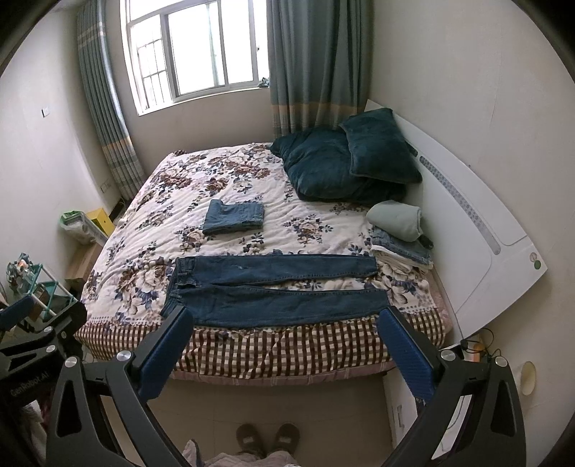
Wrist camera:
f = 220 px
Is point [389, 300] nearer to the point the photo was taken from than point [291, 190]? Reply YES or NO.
YES
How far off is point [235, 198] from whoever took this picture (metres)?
about 1.295 meters
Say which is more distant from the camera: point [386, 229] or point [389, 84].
point [389, 84]
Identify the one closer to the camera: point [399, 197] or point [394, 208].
point [394, 208]
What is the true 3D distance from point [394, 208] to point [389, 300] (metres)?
about 0.468 meters
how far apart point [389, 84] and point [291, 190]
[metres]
about 1.181 meters
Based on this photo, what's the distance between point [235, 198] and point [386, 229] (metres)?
about 0.869 meters
